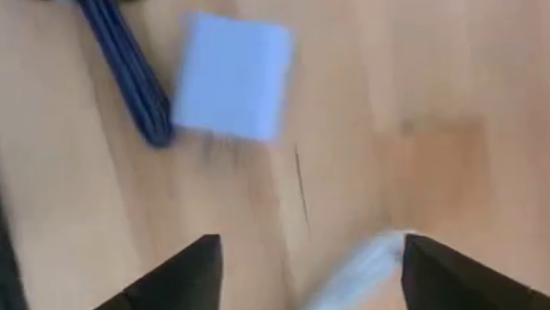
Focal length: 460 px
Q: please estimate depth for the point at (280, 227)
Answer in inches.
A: 7.9 in.
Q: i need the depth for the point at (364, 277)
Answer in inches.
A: 7.2 in.
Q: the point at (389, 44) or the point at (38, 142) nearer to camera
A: The point at (389, 44).
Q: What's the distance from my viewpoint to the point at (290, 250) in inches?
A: 7.9 in.
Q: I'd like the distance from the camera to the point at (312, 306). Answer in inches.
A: 7.4 in.
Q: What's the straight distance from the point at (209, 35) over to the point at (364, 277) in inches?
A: 4.4 in.
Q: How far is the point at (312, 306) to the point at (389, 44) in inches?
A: 4.4 in.
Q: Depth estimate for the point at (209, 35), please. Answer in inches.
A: 6.6 in.
